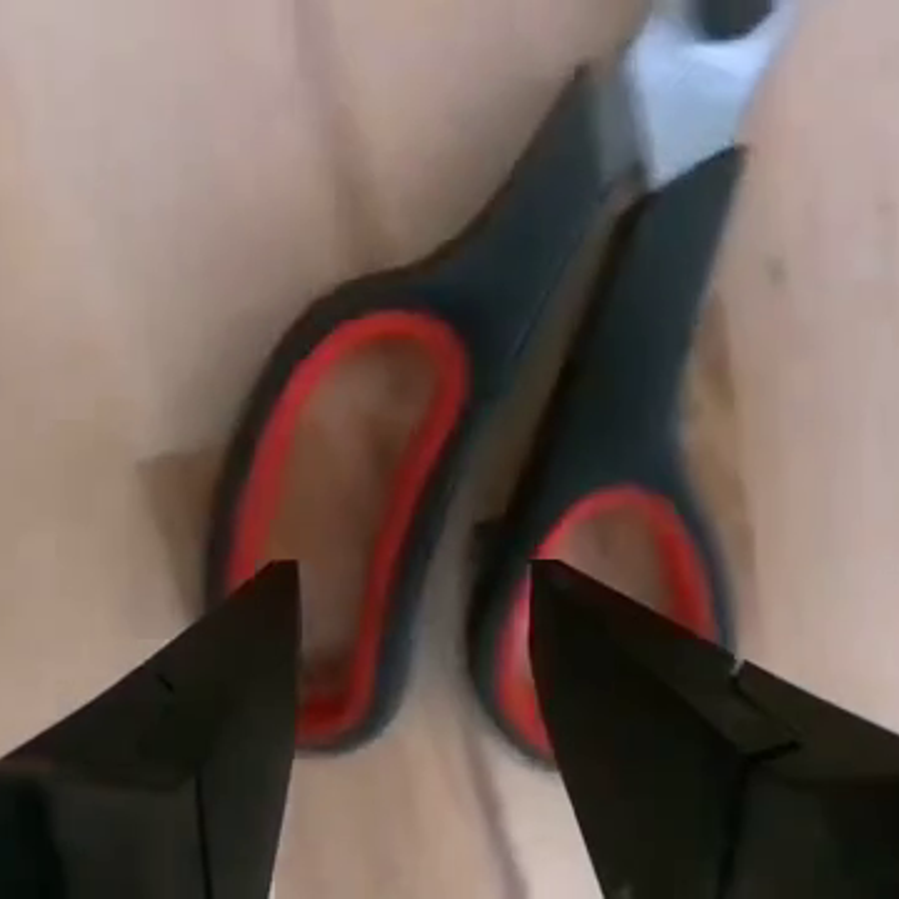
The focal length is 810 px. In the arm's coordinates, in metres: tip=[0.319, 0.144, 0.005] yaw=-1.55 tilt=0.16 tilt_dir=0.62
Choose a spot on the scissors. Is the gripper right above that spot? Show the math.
Scissors: pixel (638, 133)
Going straight down, the gripper lands at: (427, 559)
Gap right in the image ≈ 0.025 m
Gap up in the image ≈ 0.059 m
Image right, in the arm's axes = (cos(yaw), sin(yaw)) = (cos(-1.55), sin(-1.55)) = (0.021, -1.000)
Image up, in the arm's axes = (-sin(yaw), cos(yaw)) = (1.000, 0.021)
Move = gap right × image right + gap up × image up = 0.025 × (0.021, -1.000) + 0.059 × (1.000, 0.021) = (0.060, -0.024) m
Goal = tip + move = (0.319, 0.144) + (0.060, -0.024) = (0.379, 0.120) m
Length of the move = √(0.060² + (-0.024)²) = 0.065 m
Lined up (within 0.02 m)? 0.065 ≥ 0.02, so no
